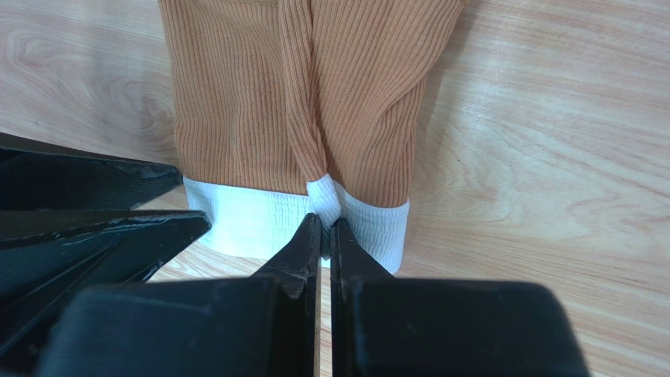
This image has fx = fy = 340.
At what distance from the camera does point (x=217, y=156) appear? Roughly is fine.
15 cm
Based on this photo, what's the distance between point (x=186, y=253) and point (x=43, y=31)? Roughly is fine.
14 cm
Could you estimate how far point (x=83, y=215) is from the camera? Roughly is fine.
12 cm
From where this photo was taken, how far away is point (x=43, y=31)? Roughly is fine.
17 cm
